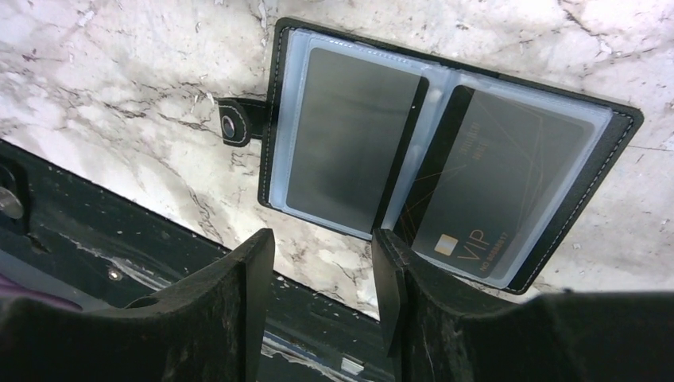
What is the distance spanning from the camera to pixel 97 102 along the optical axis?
0.698ft

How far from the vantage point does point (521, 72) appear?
14.2cm

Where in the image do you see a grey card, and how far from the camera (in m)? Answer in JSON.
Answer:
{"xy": [350, 135], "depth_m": 0.165}

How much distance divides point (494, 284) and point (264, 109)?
151 millimetres

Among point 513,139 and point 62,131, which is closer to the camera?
point 513,139

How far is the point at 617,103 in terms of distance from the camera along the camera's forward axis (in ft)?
0.449

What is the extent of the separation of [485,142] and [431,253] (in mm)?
64

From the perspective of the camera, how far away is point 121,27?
0.608 feet

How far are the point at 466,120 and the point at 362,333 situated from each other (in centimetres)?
16.2

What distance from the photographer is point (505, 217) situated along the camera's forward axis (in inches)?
6.28

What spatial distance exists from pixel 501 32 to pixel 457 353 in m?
0.132

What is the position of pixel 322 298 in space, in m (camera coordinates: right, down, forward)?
(-0.012, 0.071, 0.234)

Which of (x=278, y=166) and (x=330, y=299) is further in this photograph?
(x=330, y=299)

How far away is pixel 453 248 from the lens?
17.5cm

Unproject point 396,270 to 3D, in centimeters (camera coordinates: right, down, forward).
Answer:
(1.6, 2.1, 9.6)

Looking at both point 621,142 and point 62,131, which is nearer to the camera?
point 621,142

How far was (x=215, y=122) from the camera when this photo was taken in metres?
0.195

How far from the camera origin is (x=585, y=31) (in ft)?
0.426

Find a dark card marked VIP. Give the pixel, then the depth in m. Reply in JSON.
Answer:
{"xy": [493, 200], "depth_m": 0.158}
